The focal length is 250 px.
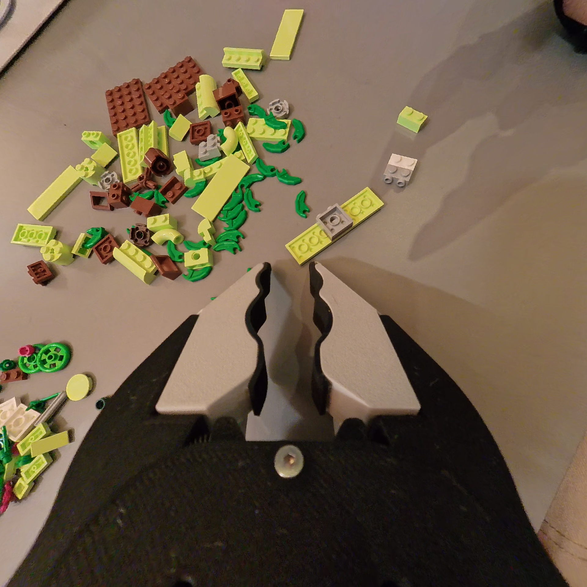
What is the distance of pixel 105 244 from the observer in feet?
0.578

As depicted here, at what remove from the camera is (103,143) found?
19.1 centimetres

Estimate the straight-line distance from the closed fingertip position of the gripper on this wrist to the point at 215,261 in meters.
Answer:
0.054

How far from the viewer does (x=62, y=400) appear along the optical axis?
0.507ft

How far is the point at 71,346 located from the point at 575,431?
0.952 ft

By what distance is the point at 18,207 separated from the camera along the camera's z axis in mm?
200

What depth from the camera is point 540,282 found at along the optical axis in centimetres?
13.5

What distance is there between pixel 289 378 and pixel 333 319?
6.5 cm

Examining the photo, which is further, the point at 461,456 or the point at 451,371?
the point at 451,371

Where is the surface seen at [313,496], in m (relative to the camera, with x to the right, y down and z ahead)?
(0.004, 0.037, 0.045)

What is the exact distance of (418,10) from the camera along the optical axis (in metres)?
0.186

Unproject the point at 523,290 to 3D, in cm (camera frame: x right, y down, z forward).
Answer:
(12.6, -0.2, 13.5)

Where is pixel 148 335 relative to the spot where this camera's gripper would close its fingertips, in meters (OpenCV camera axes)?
(-0.094, 0.042, 0.007)

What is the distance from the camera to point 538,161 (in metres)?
0.149

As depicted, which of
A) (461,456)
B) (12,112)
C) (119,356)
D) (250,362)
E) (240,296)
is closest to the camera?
(461,456)

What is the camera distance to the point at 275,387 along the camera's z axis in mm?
142

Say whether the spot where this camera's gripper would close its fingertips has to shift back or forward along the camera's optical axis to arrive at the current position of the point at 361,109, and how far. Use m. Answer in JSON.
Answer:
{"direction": "forward", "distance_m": 0.022}

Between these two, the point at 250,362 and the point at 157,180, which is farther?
the point at 157,180

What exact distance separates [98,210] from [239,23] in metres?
0.197

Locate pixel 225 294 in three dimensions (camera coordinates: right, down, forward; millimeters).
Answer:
(-30, 0, 109)

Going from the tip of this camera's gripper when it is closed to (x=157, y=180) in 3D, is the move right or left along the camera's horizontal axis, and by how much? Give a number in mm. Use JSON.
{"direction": "left", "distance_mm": 102}

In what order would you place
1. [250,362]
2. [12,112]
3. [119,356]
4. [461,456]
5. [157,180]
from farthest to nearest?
[12,112]
[157,180]
[119,356]
[250,362]
[461,456]

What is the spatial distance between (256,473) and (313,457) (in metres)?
0.012

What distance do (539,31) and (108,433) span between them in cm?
31.8

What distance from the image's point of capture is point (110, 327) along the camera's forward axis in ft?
0.540

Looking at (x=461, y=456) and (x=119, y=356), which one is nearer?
(x=461, y=456)

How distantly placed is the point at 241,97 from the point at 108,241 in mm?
148
